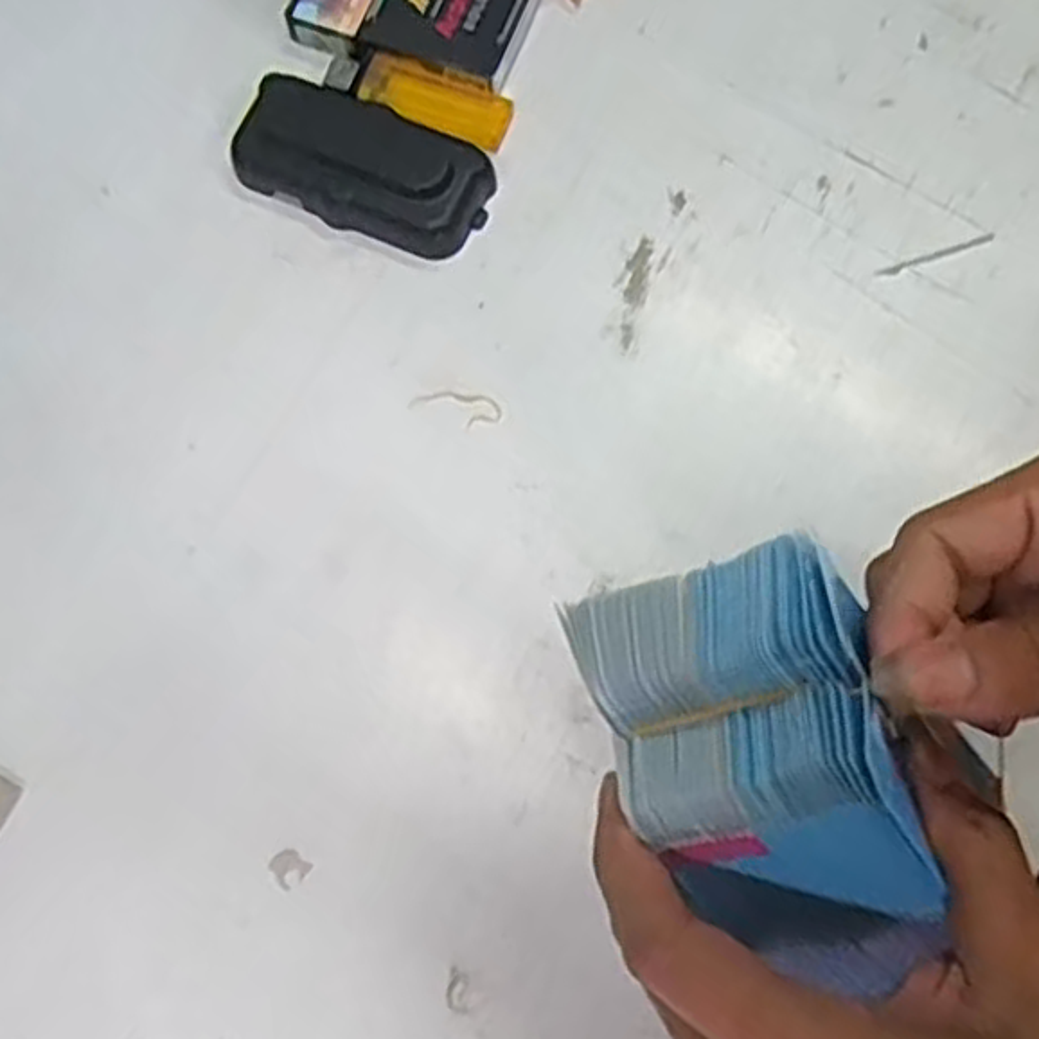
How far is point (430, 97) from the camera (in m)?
0.463
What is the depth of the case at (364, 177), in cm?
45.4
